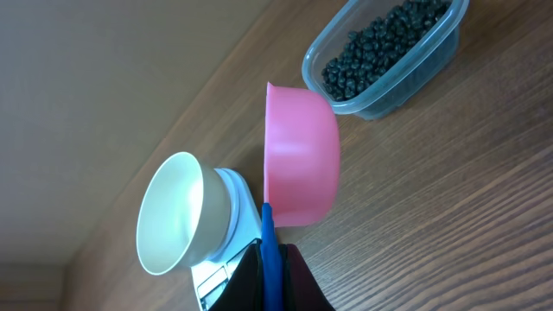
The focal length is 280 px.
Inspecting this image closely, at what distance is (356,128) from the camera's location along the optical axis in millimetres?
342

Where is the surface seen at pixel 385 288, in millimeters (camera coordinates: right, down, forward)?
(107, 128, 266)

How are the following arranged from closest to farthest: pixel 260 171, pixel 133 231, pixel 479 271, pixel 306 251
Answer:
pixel 479 271 < pixel 306 251 < pixel 260 171 < pixel 133 231

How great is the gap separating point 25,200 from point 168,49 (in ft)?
1.794

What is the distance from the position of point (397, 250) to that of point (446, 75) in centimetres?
18.5

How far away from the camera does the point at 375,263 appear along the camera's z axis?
0.915ft

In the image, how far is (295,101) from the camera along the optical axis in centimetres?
13.2

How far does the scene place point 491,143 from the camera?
0.803ft

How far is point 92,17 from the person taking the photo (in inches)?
18.86

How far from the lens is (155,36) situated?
0.536 meters

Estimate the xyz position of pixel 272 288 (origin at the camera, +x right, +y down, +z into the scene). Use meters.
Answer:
(0.000, 0.035, 0.073)

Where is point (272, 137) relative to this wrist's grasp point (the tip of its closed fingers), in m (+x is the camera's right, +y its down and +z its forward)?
(0.000, -0.042, 0.028)

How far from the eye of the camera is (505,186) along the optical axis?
0.230 meters

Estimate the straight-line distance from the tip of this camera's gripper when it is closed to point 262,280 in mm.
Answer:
20

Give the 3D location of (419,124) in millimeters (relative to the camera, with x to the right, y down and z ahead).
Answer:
(153, -32, 292)

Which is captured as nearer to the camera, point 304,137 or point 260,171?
point 304,137

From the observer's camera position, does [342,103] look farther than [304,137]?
Yes

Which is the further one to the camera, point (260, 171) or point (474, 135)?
point (260, 171)

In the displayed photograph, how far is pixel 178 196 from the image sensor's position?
0.451 meters

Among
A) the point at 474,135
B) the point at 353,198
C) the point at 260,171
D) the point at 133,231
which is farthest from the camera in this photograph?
the point at 133,231

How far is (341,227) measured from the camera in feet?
1.033

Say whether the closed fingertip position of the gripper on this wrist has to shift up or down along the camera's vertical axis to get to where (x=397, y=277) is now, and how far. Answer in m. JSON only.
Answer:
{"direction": "down", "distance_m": 0.081}

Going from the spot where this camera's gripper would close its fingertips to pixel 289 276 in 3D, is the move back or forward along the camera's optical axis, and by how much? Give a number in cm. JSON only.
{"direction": "back", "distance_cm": 2.6}

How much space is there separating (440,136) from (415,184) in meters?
0.053

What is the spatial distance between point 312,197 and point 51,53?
0.591 meters

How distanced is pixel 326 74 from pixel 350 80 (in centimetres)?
4.1

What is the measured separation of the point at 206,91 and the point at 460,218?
54.0 cm
